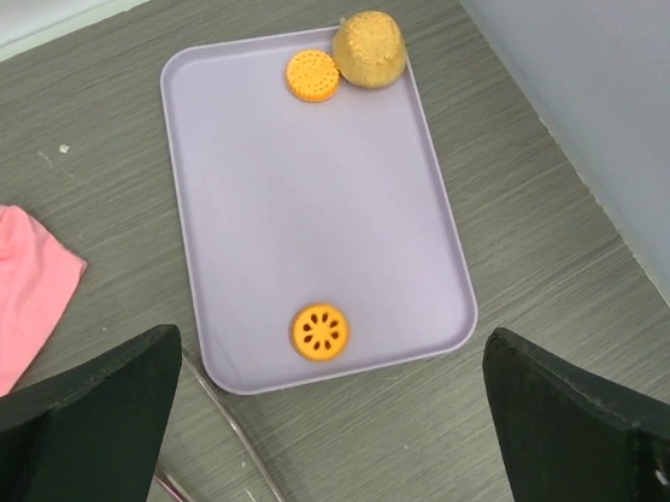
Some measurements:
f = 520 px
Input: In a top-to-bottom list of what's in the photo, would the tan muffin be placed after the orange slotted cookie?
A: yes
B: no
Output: B
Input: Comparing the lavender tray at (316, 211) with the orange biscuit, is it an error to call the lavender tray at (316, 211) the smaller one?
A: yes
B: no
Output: A
